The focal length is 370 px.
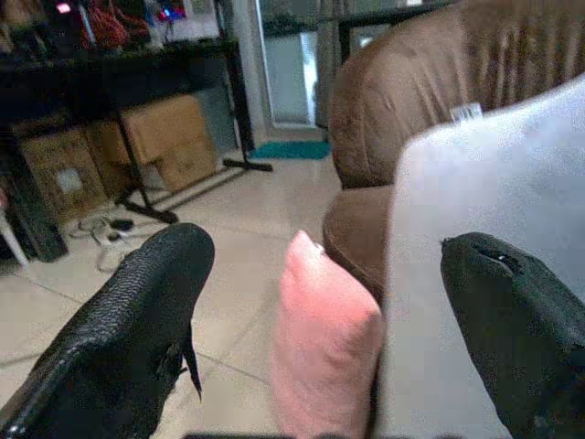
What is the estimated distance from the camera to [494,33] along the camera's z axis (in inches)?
30.77

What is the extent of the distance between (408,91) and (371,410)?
1.955 feet

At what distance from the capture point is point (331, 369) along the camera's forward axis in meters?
0.531

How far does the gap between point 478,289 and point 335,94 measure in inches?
28.84

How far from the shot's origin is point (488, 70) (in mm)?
782

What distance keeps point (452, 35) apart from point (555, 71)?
8.50 inches

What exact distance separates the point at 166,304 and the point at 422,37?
876 mm

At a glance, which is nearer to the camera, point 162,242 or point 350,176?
point 162,242

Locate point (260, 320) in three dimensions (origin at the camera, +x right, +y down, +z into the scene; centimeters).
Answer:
(-9.6, 27.4, 100.0)

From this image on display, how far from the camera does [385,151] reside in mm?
745

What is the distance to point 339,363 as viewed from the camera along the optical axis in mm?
518

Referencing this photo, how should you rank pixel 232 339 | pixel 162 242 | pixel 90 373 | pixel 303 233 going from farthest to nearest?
1. pixel 232 339
2. pixel 303 233
3. pixel 162 242
4. pixel 90 373

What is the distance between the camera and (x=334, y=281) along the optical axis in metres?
0.575

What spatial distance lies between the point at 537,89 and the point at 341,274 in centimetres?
57.1

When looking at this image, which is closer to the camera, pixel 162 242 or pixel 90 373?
pixel 90 373

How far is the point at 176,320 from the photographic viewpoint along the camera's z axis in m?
0.077

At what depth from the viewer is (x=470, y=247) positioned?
0.088m

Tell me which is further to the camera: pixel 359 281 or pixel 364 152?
pixel 364 152

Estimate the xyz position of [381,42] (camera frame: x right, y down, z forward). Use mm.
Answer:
(182, -373, 786)

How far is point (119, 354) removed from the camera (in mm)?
60

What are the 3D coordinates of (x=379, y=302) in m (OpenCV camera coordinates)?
(0.124, 0.124, 0.550)

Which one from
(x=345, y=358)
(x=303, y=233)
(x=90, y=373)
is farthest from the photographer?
(x=303, y=233)

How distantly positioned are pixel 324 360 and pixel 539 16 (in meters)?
0.795
